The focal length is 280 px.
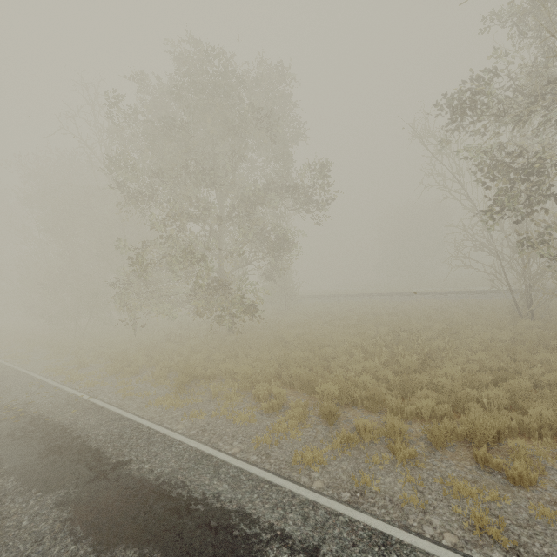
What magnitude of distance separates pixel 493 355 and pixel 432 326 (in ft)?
20.2

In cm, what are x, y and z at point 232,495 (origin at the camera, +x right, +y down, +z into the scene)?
(-75, 358, 460)

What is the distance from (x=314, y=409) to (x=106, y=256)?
1904 centimetres

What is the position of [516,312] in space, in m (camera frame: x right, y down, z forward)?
(15.01, 2.17, 17.56)

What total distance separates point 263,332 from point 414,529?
1407cm

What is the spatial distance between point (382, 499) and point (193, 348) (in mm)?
12740

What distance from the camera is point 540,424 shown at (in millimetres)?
6035

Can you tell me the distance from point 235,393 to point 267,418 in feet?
6.25

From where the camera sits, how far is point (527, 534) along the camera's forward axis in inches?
149

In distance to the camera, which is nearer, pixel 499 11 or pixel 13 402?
pixel 13 402

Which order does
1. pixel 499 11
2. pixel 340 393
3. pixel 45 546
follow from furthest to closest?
pixel 499 11
pixel 340 393
pixel 45 546

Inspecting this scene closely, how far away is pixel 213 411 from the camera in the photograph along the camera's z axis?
7816 mm

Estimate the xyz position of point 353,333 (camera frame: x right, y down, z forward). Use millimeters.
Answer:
(4226, 3102, 15633)

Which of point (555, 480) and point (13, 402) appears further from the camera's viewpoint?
point (13, 402)

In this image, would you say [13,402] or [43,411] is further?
[13,402]

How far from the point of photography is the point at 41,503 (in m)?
4.66

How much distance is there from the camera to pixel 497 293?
2444cm

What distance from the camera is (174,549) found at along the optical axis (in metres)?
3.70

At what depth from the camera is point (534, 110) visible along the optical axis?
854 centimetres

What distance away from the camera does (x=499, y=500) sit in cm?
434

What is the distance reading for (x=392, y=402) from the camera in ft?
23.3

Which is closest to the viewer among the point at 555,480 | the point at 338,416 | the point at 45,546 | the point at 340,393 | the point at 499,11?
the point at 45,546
